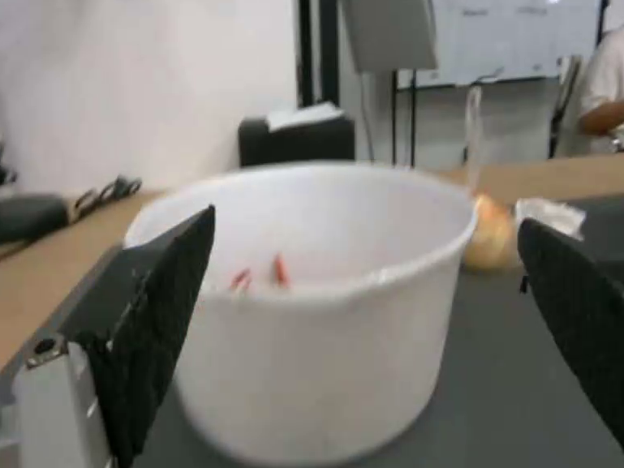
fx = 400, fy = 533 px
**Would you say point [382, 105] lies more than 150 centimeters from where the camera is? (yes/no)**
Yes.

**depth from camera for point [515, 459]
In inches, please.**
Point [515, 459] sits about 8.6 inches away.

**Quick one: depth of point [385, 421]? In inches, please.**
Looks like 8.7 inches.

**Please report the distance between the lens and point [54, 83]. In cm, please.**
Its depth is about 75.2 centimeters.

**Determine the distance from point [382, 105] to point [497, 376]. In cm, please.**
I get 272.8 centimeters.

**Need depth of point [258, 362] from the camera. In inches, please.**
7.4 inches from the camera.

